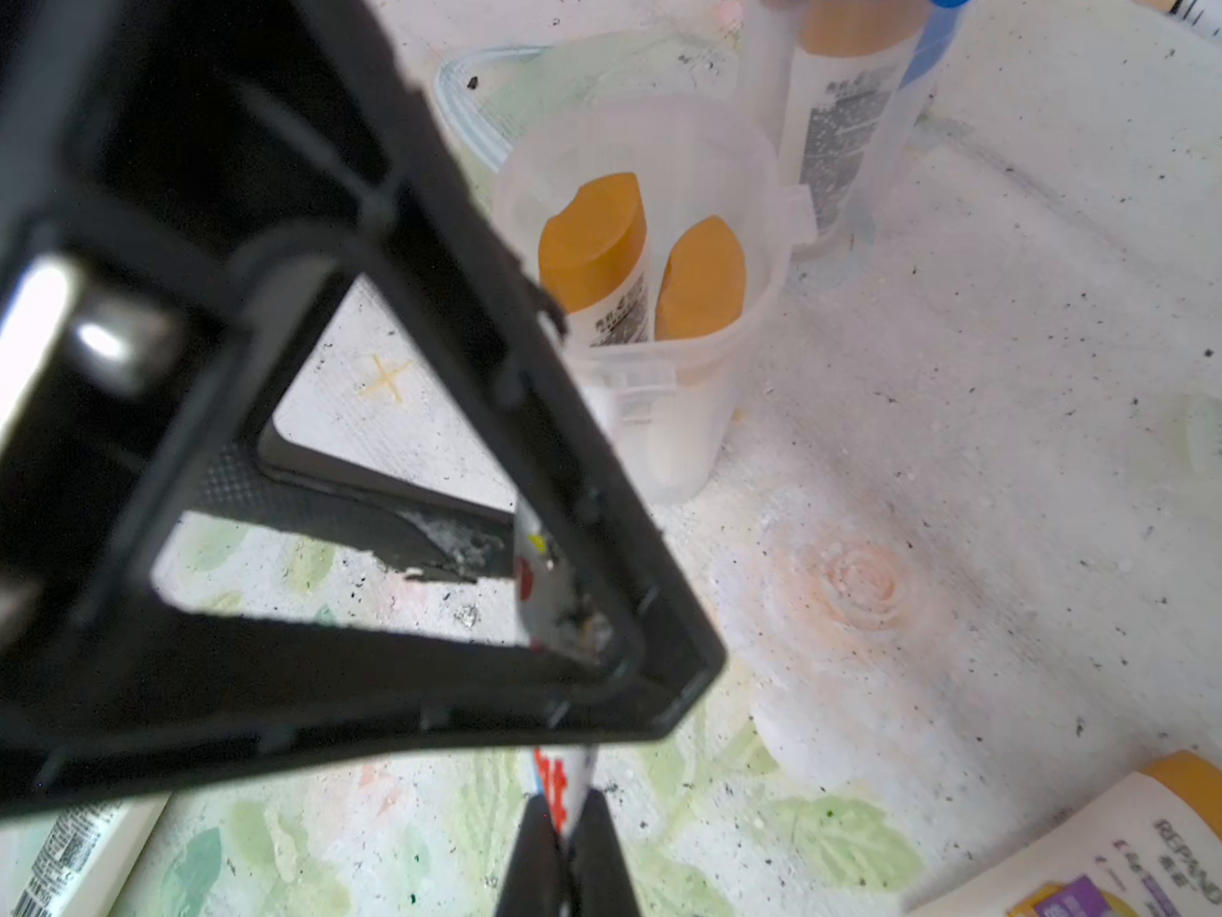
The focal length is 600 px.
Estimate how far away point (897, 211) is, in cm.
30.3
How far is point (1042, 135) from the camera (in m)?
0.305
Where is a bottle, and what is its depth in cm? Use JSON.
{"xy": [98, 836], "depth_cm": 24.0}
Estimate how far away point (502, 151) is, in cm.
35.1
